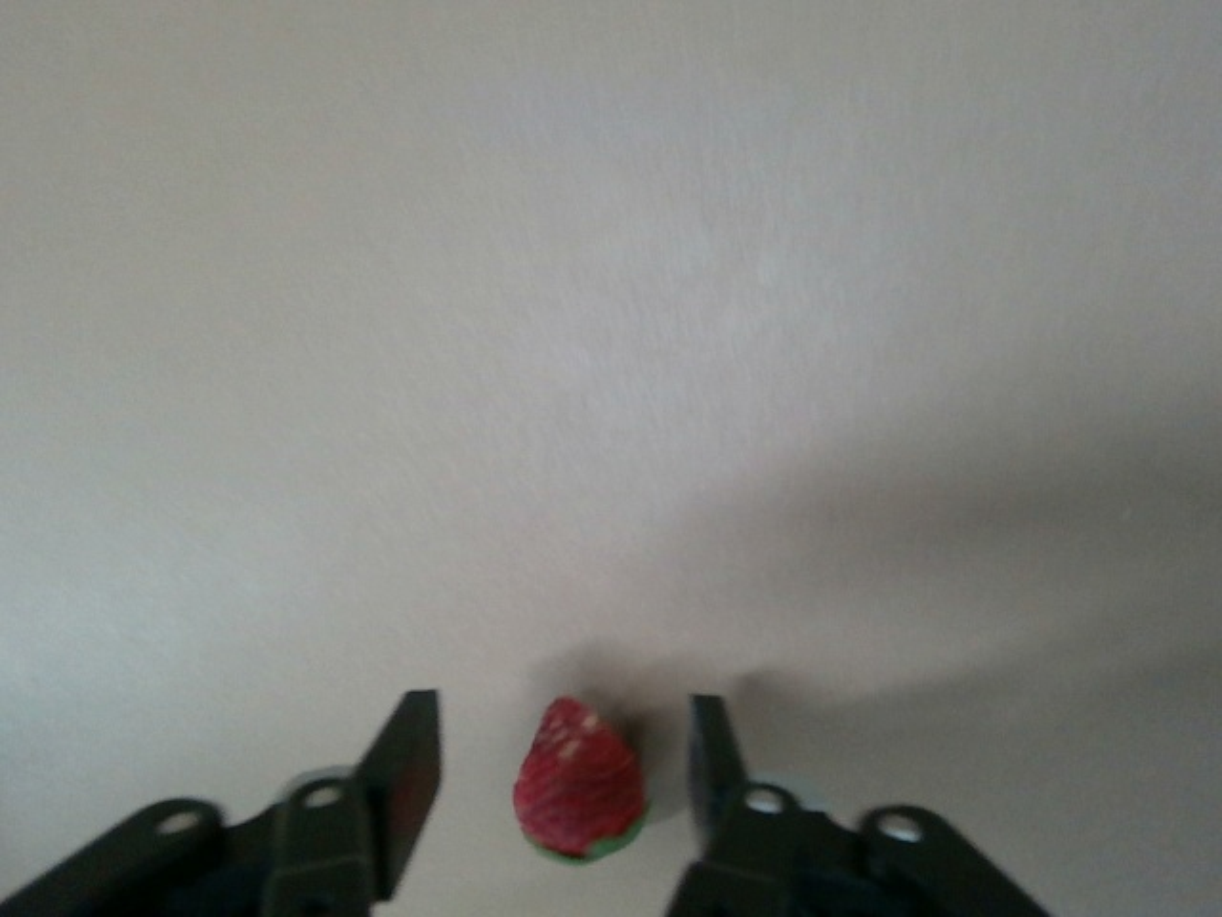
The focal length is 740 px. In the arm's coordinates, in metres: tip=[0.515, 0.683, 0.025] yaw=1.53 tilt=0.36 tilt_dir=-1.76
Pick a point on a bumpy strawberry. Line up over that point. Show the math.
Bumpy strawberry: pixel (579, 791)
Spot straight below the gripper: (613, 685)
Gap right in the image ≈ -0.001 m
Gap up in the image ≈ -0.018 m
Image right, in the arm's axes = (cos(yaw), sin(yaw)) = (cos(1.53), sin(1.53)) = (0.041, 0.999)
Image up, in the arm's axes = (-sin(yaw), cos(yaw)) = (-0.999, 0.041)
Move = gap right × image right + gap up × image up = -0.001 × (0.041, 0.999) + (-0.018) × (-0.999, 0.041) = (0.018, -0.002) m
Goal = tip + move = (0.515, 0.683) + (0.018, -0.002) = (0.533, 0.681) m
Length of the move = √(0.018² + (-0.002)²) = 0.018 m
Lined up before moving (within 0.02 m)? 0.018 < 0.02, so yes
